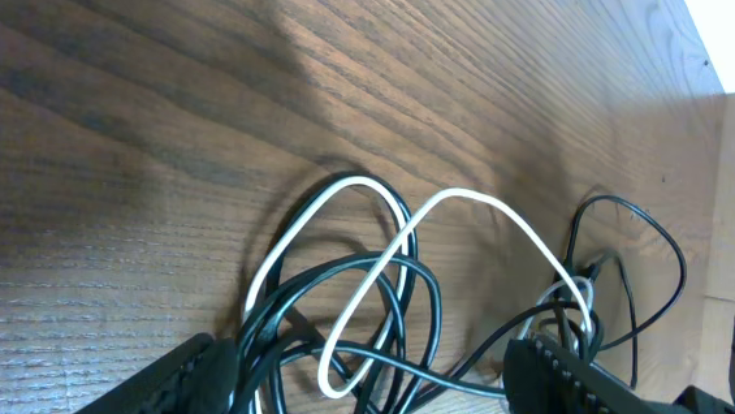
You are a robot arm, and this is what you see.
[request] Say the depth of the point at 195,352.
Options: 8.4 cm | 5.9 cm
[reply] 8.4 cm
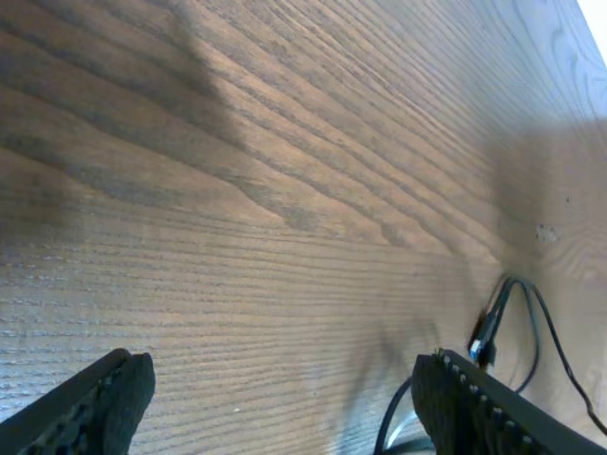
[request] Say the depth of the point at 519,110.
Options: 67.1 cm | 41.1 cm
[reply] 41.1 cm
